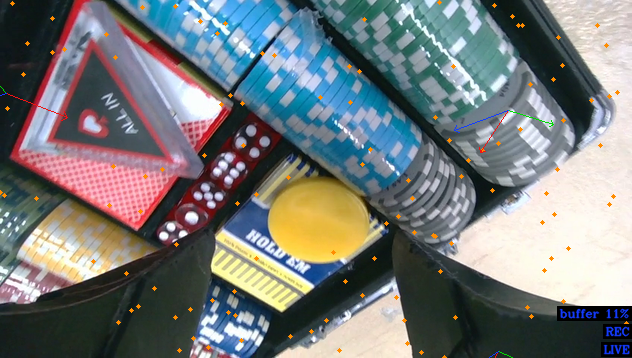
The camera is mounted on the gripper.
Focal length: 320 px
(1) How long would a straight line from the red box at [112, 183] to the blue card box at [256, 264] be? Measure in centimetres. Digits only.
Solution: 8.3
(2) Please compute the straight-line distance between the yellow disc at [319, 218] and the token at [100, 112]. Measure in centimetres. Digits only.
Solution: 10.1
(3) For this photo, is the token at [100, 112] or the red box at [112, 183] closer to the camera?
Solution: token
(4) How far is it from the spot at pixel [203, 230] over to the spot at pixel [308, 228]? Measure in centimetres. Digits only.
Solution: 4.8
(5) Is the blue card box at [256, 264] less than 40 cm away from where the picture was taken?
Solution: yes
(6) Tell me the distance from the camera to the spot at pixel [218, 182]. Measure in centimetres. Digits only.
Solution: 15.4
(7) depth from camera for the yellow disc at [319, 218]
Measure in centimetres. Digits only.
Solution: 15.3
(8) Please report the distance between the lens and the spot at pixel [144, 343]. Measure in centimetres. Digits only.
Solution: 8.6
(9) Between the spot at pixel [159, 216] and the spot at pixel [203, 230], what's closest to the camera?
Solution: spot at pixel [203, 230]
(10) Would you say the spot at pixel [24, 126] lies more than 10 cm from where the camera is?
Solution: yes
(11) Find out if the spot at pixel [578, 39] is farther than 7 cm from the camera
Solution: yes
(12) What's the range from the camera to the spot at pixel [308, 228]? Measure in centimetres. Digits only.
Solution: 15.6
